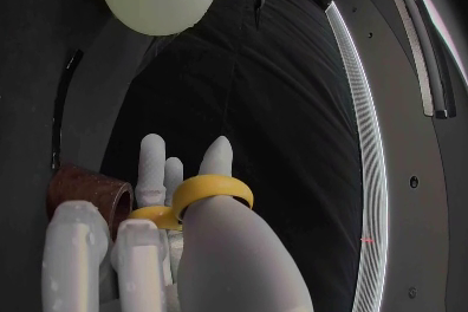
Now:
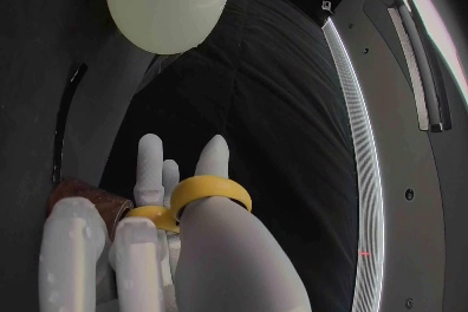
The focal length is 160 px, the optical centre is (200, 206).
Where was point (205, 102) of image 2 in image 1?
[206, 86]
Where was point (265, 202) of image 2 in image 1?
[268, 189]
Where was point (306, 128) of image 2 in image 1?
[310, 112]
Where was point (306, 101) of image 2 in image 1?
[310, 85]
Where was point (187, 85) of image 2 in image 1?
[187, 70]
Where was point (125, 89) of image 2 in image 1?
[123, 74]
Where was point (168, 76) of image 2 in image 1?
[168, 61]
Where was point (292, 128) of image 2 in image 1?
[295, 112]
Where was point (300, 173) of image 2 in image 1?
[304, 157]
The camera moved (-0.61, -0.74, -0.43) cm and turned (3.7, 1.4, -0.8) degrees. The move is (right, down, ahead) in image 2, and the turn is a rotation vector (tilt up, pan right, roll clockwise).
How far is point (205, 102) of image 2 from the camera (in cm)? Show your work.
In image 1: (206, 86)
Lens distortion: too large to triangulate
Estimated depth ≈ 74.7 cm
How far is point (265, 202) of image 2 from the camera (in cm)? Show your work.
In image 1: (268, 189)
Lens distortion: small
Corrected for the turn = (268, 189) rotated by (-3.7, -1.4, 0.8) degrees = (263, 200)
Shift in x = 263 − 265 = -2 px, too small to triangulate
Estimated depth ≈ 77.6 cm
